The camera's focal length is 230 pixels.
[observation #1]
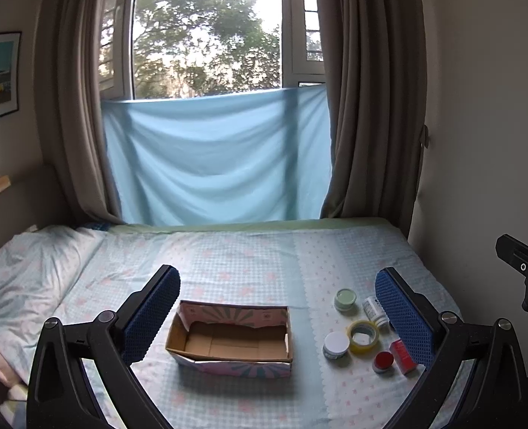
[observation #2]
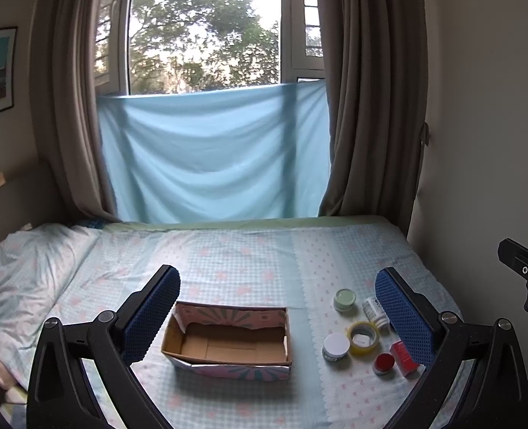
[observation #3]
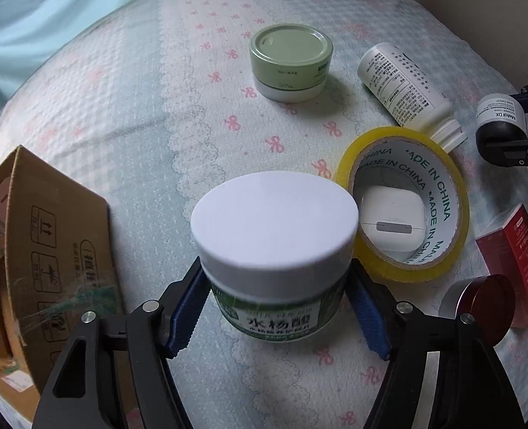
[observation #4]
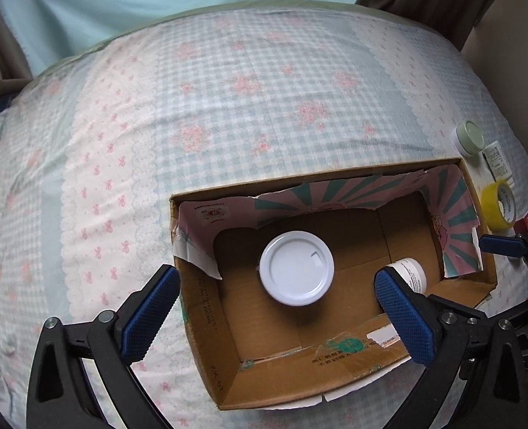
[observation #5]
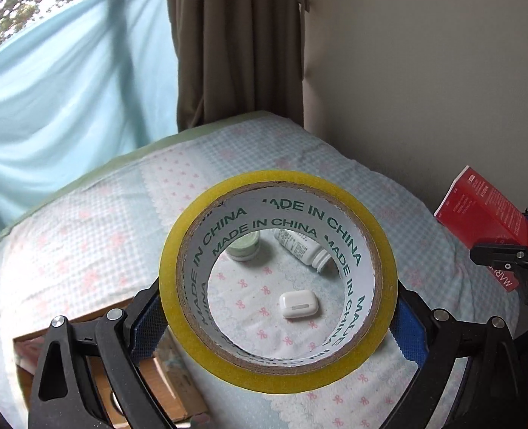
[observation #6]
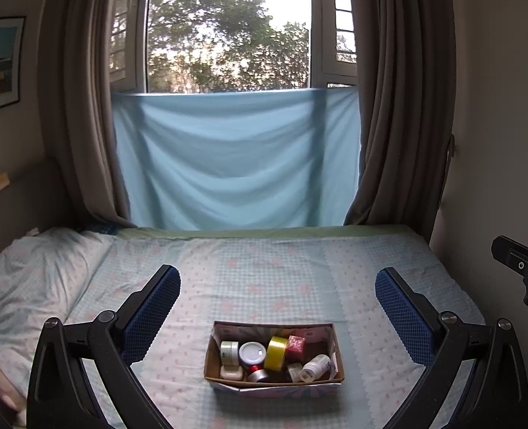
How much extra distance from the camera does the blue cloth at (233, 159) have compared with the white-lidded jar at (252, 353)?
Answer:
23.8 in
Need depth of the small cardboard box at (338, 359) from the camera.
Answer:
18.0 in
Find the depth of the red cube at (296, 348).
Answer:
19.0 in
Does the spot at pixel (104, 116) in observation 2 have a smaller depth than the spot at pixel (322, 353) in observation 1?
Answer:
nope
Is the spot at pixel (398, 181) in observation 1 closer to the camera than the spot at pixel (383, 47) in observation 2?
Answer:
nope
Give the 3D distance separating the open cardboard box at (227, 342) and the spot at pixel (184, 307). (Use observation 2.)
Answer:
6.3 in
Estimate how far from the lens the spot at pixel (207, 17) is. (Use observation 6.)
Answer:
31.2 in
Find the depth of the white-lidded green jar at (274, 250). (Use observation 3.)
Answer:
2.8 in
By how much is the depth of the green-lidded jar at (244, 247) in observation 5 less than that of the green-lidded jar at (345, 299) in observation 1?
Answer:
11.1 in
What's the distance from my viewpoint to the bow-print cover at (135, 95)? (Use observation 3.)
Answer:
7.6 in
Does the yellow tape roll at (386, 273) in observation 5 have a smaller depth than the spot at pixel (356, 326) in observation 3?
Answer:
yep
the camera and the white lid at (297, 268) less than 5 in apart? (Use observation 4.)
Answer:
nope
